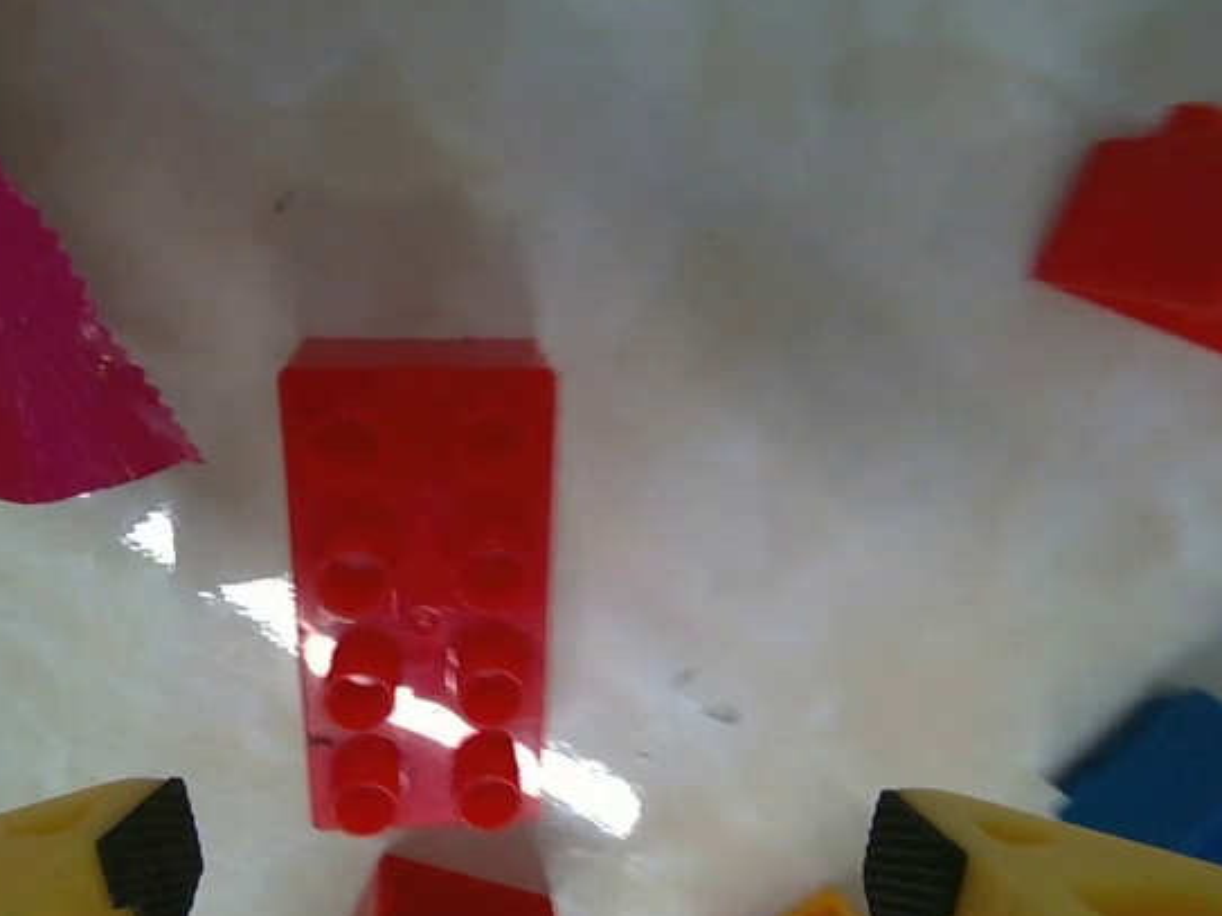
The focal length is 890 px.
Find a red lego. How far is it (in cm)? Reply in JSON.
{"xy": [417, 439], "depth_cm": 10.1}
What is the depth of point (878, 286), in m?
0.120
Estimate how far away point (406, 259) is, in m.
0.113
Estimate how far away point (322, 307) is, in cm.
11.4
